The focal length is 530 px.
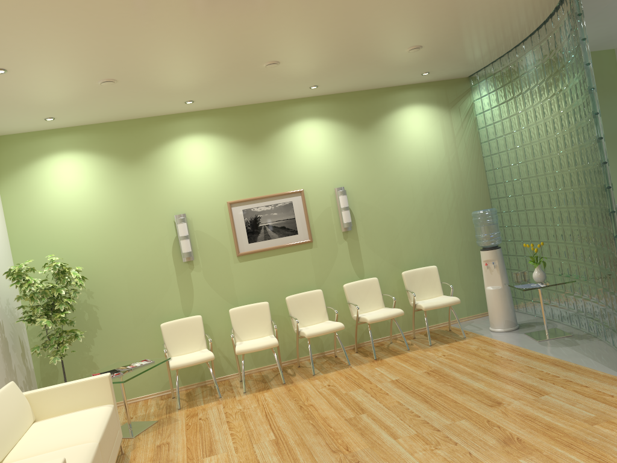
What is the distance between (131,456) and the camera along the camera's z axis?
15.5ft

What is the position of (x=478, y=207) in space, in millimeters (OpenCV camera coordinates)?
(2387, -335, 7518)

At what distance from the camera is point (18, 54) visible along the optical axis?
3926 millimetres

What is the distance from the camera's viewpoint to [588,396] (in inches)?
167

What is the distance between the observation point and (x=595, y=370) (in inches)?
187

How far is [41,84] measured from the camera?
466cm

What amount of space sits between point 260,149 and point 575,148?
360 cm

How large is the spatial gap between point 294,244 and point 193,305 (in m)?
1.48

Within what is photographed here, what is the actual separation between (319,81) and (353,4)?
7.11 feet

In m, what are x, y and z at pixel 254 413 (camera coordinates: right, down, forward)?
(-0.53, 1.79, 5.25)

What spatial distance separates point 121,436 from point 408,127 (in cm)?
511

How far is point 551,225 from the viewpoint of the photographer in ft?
20.5

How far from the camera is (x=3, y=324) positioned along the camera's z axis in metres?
5.44

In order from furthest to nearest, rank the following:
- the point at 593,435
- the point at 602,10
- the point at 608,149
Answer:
the point at 608,149
the point at 602,10
the point at 593,435

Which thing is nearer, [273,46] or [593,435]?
[593,435]

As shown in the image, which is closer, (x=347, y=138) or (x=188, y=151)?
(x=188, y=151)

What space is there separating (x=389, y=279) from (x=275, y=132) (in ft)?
8.07

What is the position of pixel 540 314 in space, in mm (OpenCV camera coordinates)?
(2987, 1076, 6890)

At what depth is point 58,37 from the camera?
375 centimetres

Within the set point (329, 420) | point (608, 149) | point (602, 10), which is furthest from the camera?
point (608, 149)

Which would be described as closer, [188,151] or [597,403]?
[597,403]

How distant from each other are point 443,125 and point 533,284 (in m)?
2.61

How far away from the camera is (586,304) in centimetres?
576
